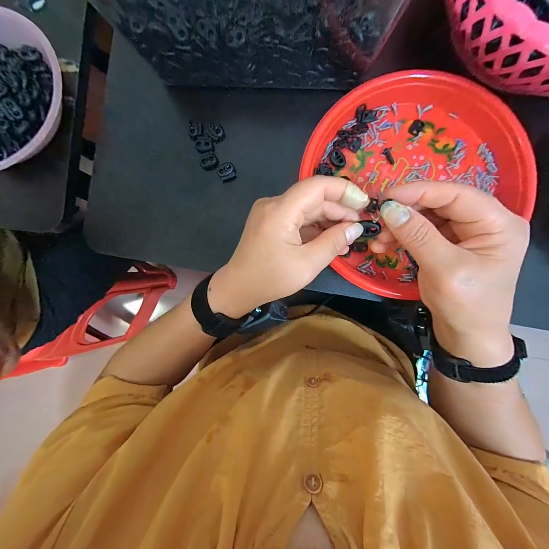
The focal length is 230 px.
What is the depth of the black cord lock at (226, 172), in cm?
27.9
